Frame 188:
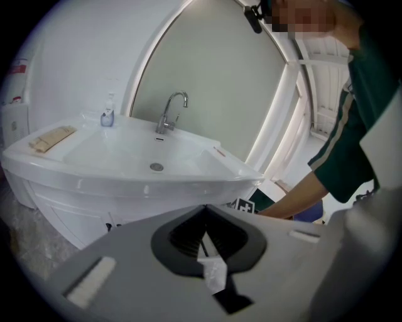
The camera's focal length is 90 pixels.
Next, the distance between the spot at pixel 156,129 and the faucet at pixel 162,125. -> 1.7 in
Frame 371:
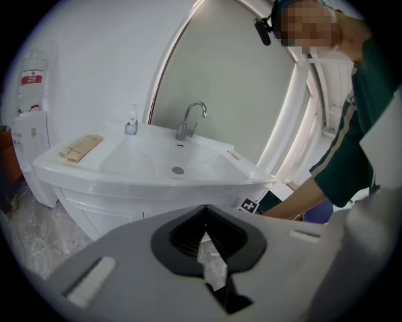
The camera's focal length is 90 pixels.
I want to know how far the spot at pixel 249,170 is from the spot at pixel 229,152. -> 9.9 in
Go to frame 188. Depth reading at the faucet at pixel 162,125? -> 19.5 in
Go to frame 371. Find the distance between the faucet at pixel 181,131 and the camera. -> 22.4 in
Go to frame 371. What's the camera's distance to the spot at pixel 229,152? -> 30.7 in
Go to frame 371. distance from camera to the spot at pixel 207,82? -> 25.4 in
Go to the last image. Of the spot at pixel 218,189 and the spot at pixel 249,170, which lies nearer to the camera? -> the spot at pixel 218,189
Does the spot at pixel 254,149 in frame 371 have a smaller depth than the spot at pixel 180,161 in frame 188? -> no
